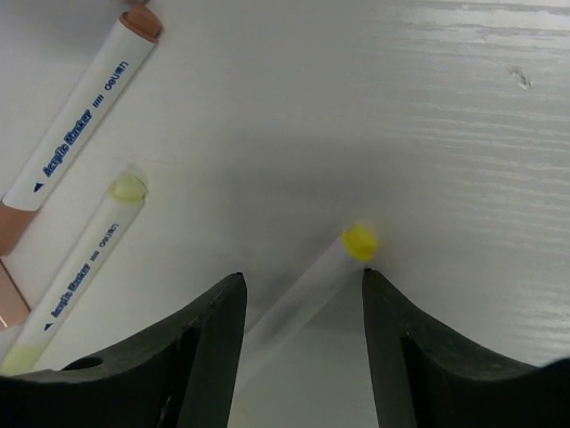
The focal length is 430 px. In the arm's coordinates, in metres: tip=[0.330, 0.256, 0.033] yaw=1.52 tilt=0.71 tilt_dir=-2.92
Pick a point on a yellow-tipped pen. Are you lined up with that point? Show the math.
Yellow-tipped pen: pixel (349, 250)
Spot straight below the gripper: (308, 275)
Gap right in the image ≈ 0.015 m
Gap up in the image ≈ 0.011 m
Image right, in the arm's axes = (cos(yaw), sin(yaw)) = (cos(1.52), sin(1.52)) = (0.051, 0.999)
Image up, in the arm's axes = (-sin(yaw), cos(yaw)) = (-0.999, 0.051)
Move = gap right × image right + gap up × image up = 0.015 × (0.051, 0.999) + 0.011 × (-0.999, 0.051) = (-0.010, 0.016) m
Target = tip + move = (0.330, 0.256) + (-0.010, 0.016) = (0.320, 0.272) m
Distance to move = √((-0.010)² + 0.016²) = 0.019 m
Lined up (within 0.02 m)? 0.019 < 0.02, so yes
